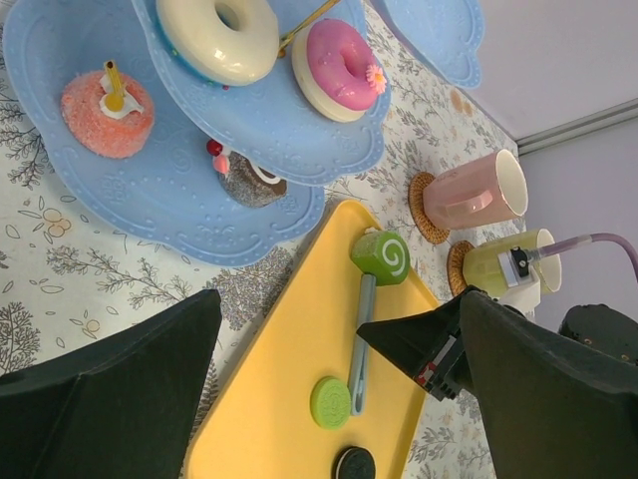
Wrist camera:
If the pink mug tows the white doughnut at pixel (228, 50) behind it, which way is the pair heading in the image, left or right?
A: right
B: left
A
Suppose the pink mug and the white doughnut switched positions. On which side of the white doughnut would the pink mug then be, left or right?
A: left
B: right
A
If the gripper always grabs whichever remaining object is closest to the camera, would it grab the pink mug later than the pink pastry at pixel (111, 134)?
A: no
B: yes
B
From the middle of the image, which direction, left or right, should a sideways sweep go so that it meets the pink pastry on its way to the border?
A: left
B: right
A
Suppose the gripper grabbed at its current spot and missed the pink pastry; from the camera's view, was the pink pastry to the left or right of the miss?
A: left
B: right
A
